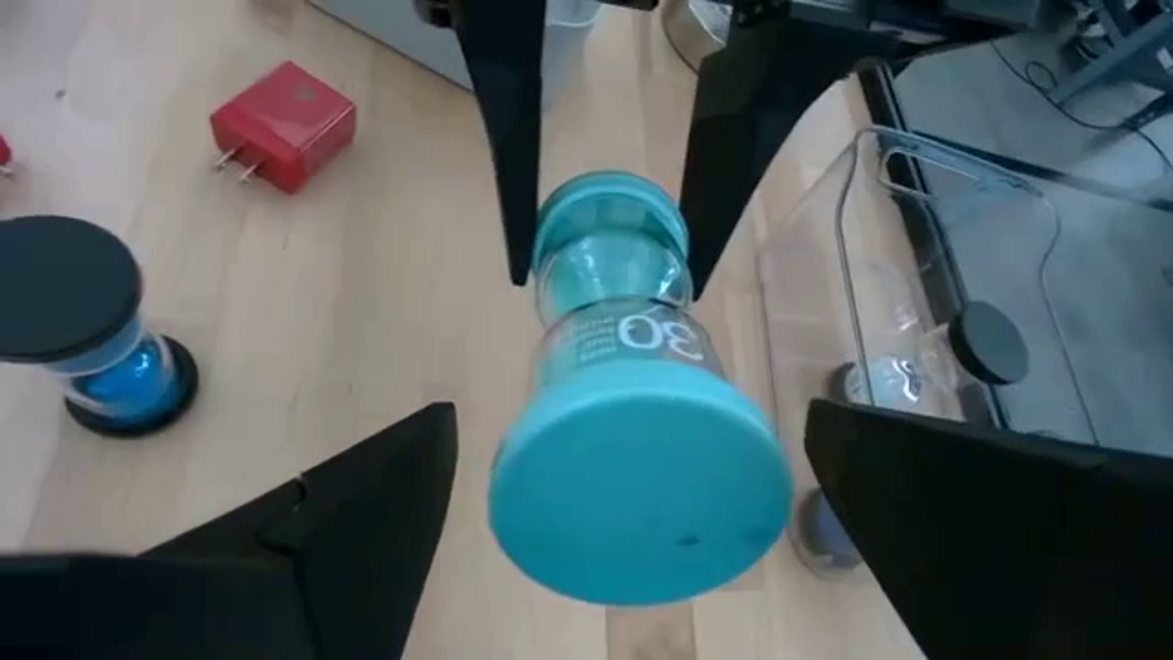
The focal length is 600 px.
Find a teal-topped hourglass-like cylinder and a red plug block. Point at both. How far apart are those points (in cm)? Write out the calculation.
Teal-topped hourglass-like cylinder: at (642, 486), depth ≈ 7.9 cm
Red plug block: at (283, 127), depth ≈ 29.7 cm
Gap in the image plane ≈ 20.0 cm
Depth gap = 29.7 − 7.9 = 21.8 cm
Distance = √(gap in the image plane² + depth gap²) = √(20.0² + 21.8²) = 29.6 cm
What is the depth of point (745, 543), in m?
0.084
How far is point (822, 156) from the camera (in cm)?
49.5
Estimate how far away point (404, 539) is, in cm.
8.3
